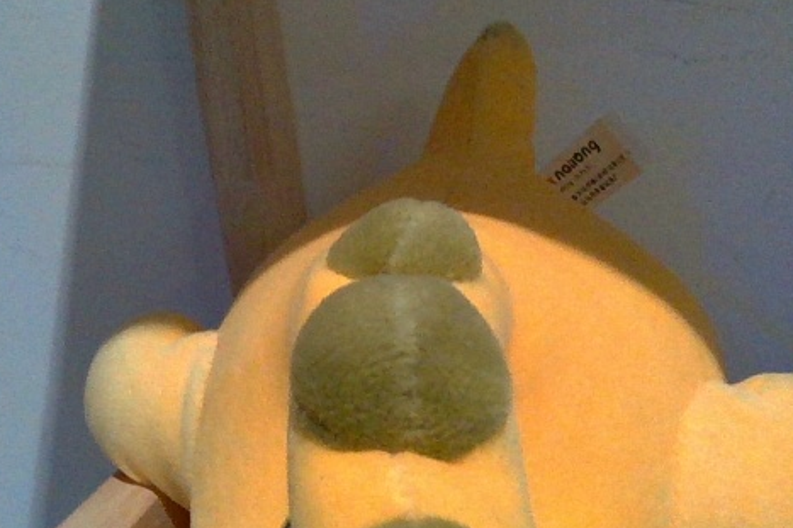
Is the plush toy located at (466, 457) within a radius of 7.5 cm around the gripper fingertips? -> Yes.
